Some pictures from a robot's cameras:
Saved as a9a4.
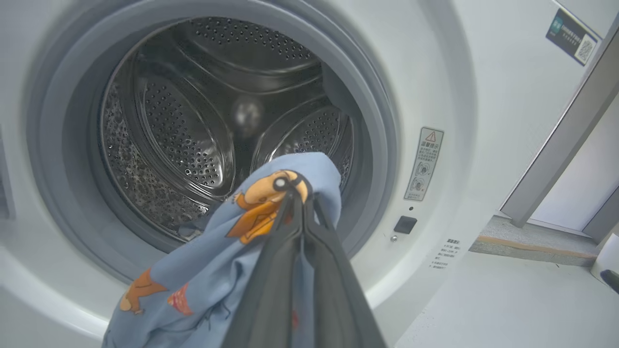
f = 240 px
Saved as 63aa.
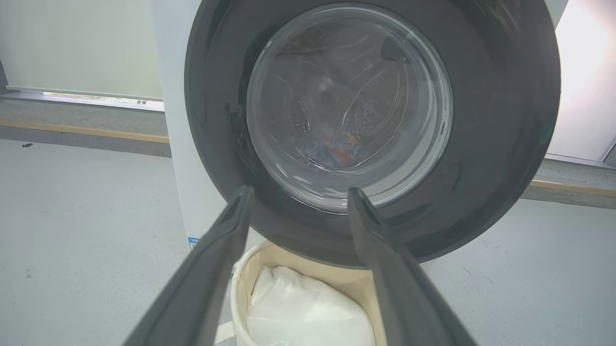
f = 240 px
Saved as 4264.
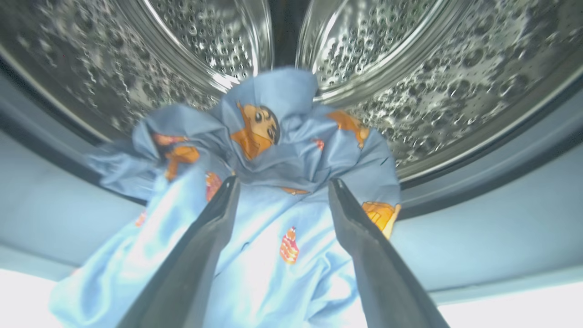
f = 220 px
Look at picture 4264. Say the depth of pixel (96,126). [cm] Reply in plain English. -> The distance between the camera and pixel (96,126) comes out to 18.9 centimetres.
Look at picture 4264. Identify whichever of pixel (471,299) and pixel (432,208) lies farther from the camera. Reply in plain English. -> Between pixel (432,208) and pixel (471,299), the one that lies farther from the camera is pixel (471,299).
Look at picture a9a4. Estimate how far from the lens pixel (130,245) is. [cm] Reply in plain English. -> Relative to the camera, pixel (130,245) sits at a depth of 29.3 centimetres.
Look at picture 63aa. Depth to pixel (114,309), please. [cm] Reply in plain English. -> The z-distance from the camera to pixel (114,309) is 56.9 centimetres.
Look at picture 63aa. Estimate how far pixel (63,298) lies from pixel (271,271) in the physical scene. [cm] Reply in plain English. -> Pixel (271,271) and pixel (63,298) are 55.5 centimetres apart.
